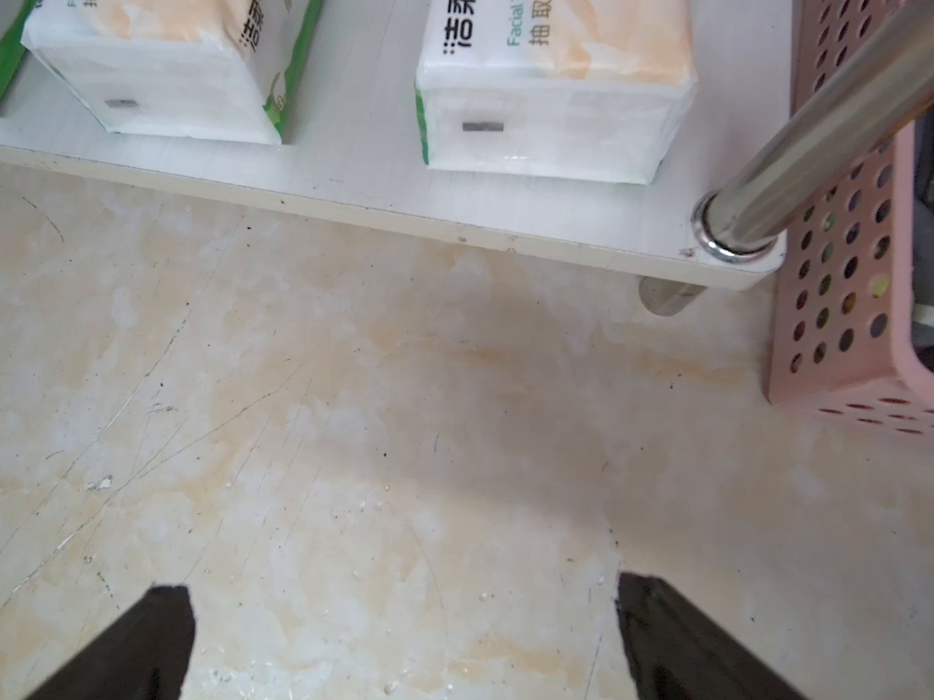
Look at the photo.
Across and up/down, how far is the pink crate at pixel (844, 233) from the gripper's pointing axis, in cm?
Right by 18.6 centimetres and up by 4.2 centimetres
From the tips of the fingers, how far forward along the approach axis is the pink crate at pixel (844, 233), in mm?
137 millimetres
